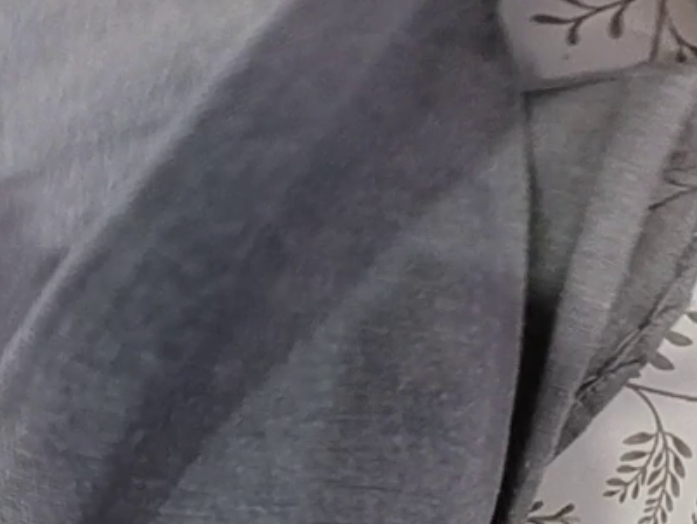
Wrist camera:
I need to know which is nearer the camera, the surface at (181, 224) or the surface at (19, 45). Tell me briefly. The surface at (181, 224) is closest.
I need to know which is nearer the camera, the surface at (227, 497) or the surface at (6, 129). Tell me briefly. The surface at (227, 497) is closest.
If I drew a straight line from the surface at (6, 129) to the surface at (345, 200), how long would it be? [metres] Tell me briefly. Straight line: 0.09 meters.
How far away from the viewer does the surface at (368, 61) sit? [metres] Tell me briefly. That's 0.11 meters.
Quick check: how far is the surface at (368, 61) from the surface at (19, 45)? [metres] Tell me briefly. It comes to 0.09 meters.
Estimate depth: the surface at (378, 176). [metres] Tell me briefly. Maybe 0.10 meters.
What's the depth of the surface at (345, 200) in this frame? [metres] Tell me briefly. It's 0.10 meters away.
